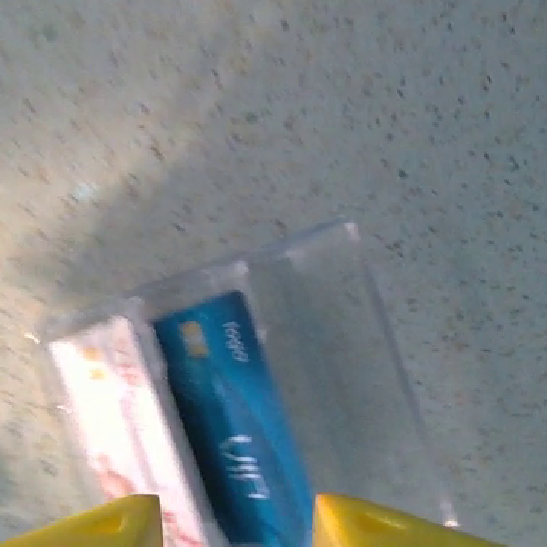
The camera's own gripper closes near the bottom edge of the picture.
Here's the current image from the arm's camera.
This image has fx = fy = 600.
In 3D, how far are the fingertips from the blue chip card? Tell me briefly.
Answer: Distance is 9.4 cm.
